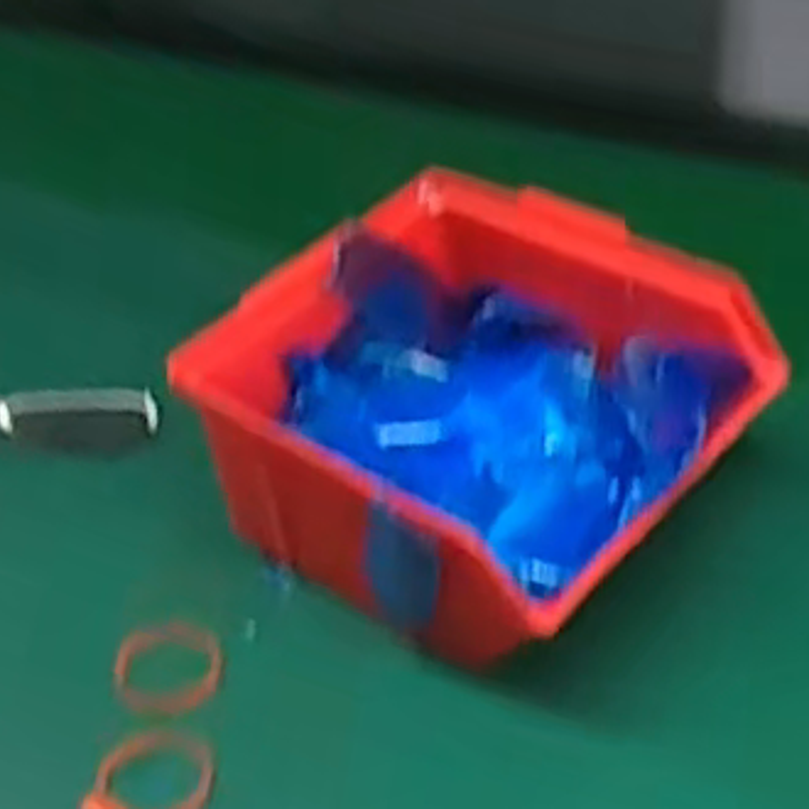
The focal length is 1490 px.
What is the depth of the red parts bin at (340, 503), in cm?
43.9
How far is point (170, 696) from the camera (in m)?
0.408
